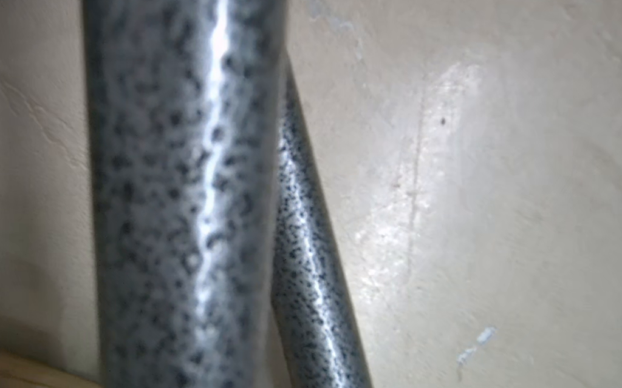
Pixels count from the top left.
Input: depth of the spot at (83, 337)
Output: 0.128 meters
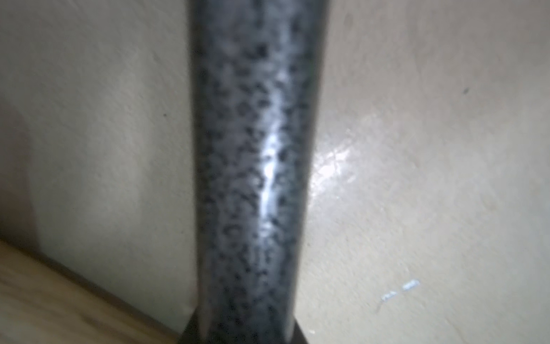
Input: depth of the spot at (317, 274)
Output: 0.098 meters
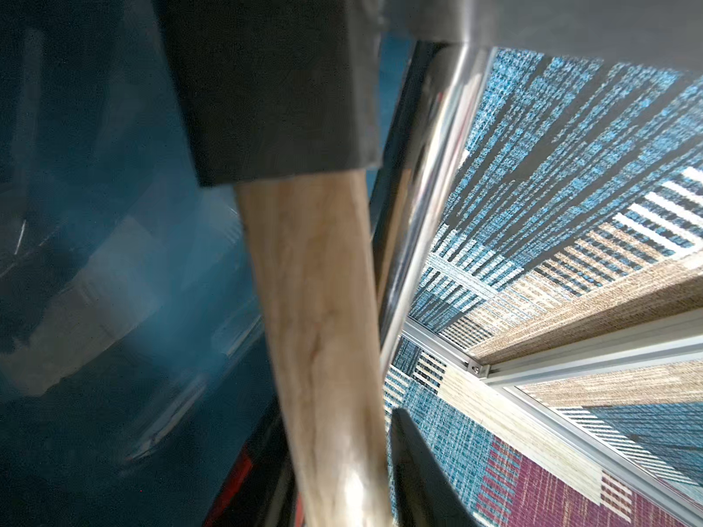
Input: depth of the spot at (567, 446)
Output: 0.617 meters
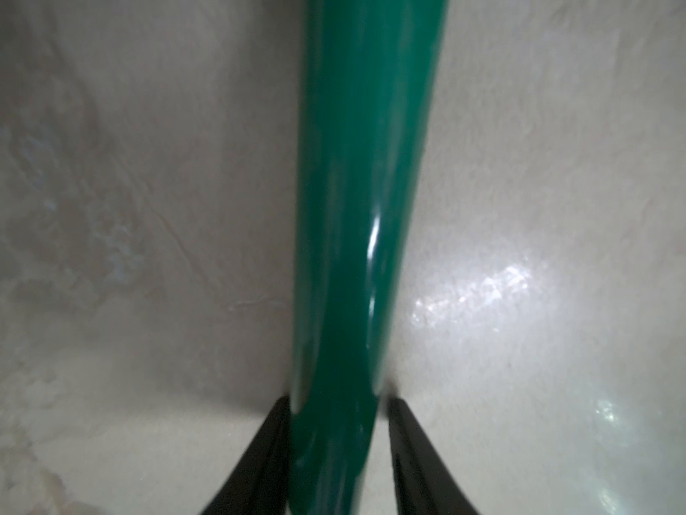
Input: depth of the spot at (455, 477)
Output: 0.114 meters
